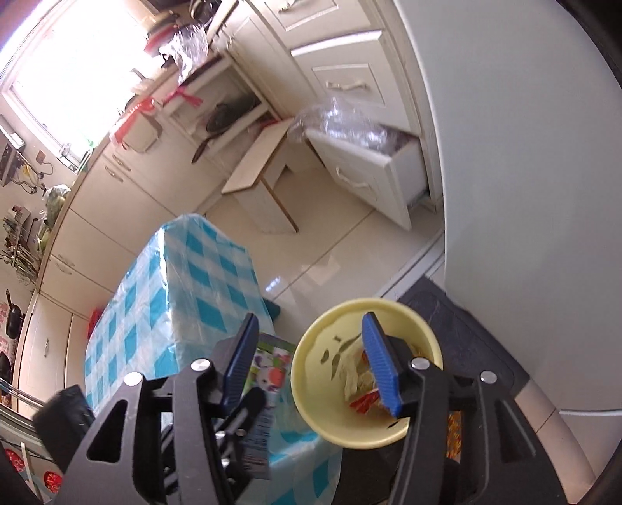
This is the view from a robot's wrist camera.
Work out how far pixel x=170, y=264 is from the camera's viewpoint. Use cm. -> approx. 34.8 centimetres
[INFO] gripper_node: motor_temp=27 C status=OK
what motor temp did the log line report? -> 27 C
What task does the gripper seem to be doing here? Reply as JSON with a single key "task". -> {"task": "putting an item into a bin or taking one out"}
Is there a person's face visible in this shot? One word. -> No
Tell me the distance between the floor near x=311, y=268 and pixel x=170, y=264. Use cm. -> approx. 45.8 centimetres
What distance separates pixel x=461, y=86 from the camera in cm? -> approx. 10.5 centimetres
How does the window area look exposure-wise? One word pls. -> Overexposed
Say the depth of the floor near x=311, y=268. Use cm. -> approx. 74.2 centimetres
